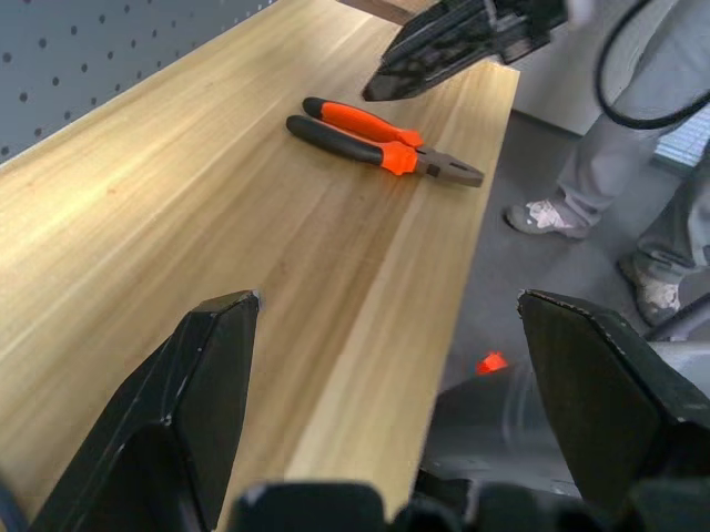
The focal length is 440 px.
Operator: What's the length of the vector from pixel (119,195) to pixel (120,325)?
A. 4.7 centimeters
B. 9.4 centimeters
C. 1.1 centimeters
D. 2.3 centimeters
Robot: B
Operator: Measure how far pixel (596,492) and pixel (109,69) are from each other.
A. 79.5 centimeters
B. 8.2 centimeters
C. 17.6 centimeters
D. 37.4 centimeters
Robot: D
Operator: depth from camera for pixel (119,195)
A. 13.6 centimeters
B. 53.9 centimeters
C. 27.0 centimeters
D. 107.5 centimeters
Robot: C
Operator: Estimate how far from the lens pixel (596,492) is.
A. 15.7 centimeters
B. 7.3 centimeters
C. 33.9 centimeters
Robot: B
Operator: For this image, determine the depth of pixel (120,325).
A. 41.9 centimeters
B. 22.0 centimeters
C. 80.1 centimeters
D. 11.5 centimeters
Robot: B
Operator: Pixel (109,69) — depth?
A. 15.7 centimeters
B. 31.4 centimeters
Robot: B
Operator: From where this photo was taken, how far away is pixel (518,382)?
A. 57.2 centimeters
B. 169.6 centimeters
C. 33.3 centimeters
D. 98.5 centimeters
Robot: C
